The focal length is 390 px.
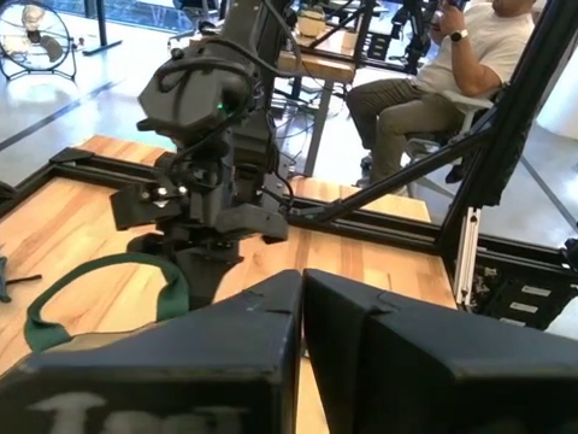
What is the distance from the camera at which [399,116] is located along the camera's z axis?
7.035ft

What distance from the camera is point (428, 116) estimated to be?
2.098 m

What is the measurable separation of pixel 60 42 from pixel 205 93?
155.64 inches

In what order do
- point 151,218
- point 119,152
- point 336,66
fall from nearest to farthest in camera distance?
point 151,218 → point 119,152 → point 336,66

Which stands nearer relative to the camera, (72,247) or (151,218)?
(151,218)

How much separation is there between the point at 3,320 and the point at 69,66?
3.872m

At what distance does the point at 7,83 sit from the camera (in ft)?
10.217

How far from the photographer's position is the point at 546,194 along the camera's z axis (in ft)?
9.954

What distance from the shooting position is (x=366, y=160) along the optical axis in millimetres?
2657

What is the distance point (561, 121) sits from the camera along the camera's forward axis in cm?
396.4

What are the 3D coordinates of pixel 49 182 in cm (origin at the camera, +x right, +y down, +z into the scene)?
(-44.0, -6.3, 68.8)

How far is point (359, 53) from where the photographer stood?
6.293 feet

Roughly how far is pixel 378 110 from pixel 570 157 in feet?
8.484

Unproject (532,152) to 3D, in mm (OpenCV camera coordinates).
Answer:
(2270, -601, 3757)

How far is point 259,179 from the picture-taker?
67.8 cm

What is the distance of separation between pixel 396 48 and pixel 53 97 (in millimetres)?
2652

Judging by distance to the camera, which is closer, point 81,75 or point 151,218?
point 151,218
